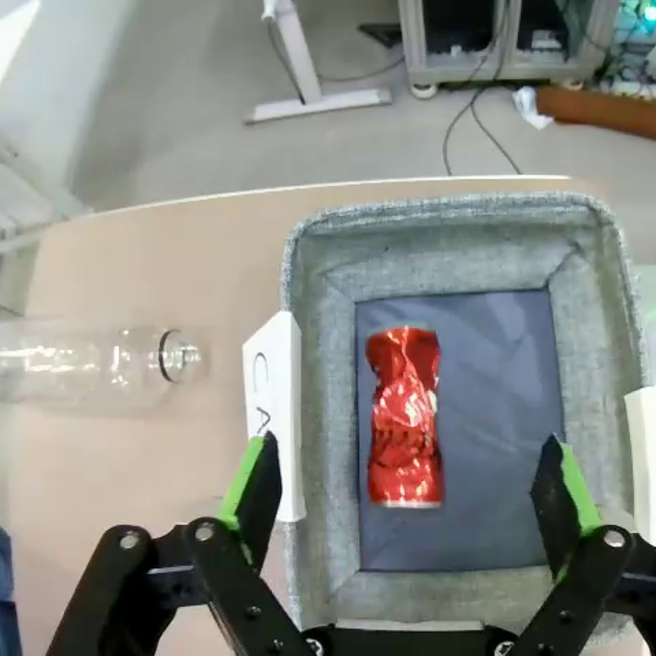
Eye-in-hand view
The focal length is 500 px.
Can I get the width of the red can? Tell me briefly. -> Best guess: 0.043 m.
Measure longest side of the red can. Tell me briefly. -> Best guess, 0.118 m.
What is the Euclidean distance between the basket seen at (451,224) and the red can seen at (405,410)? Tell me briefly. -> Roughly 0.131 m in a straight line.
